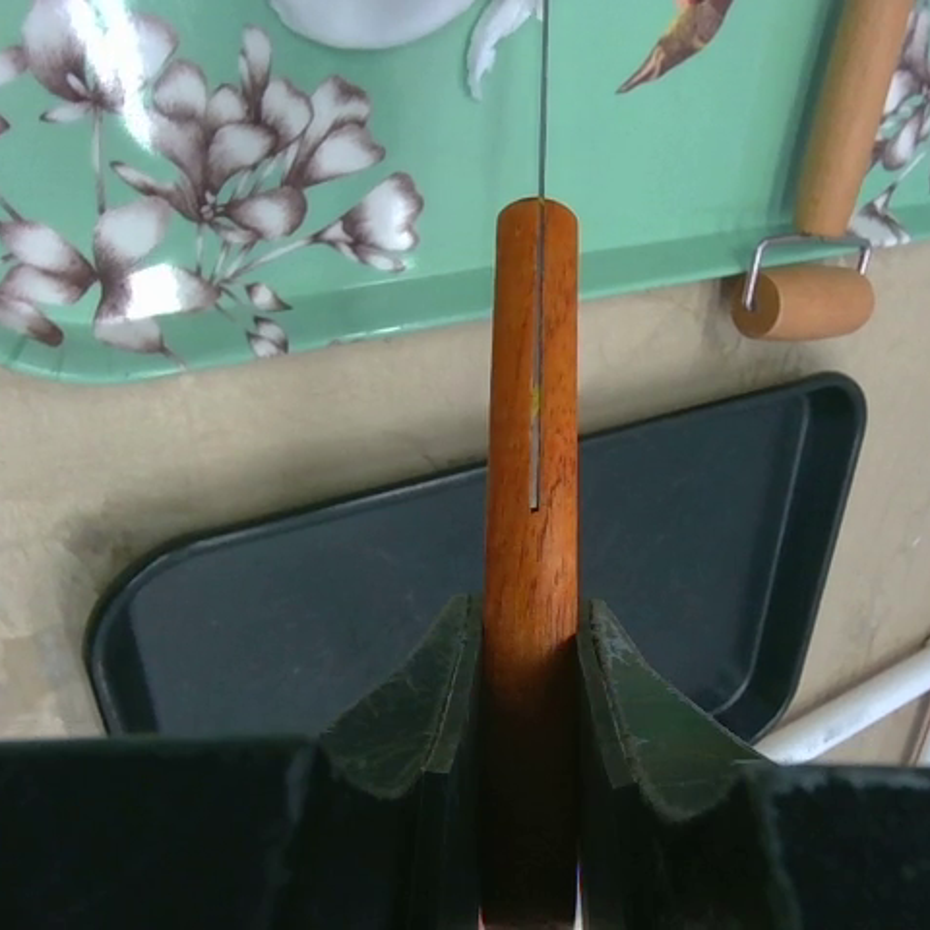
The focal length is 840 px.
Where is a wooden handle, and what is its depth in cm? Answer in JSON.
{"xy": [531, 557], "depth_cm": 12.4}
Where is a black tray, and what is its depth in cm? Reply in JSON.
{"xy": [252, 628], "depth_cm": 29.9}
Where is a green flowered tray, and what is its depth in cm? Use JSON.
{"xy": [171, 192], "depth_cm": 22.1}
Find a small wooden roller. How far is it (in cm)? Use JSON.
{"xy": [810, 299], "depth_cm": 32.8}
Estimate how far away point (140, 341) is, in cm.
22.7
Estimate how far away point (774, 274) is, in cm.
32.4
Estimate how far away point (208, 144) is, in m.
0.22
